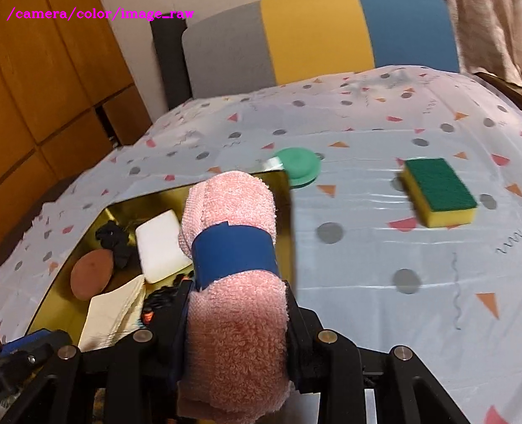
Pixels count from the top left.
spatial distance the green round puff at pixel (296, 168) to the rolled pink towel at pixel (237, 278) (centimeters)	26.2
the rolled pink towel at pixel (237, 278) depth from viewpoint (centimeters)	9.0
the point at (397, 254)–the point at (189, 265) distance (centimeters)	21.4
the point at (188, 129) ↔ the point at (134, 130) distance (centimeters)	91.5
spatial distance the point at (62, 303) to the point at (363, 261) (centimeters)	34.2
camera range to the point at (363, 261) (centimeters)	23.3
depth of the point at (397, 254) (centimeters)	23.0
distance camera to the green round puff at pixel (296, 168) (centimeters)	33.4
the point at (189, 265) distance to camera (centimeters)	26.0
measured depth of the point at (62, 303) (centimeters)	22.8
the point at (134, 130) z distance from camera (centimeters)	130.1
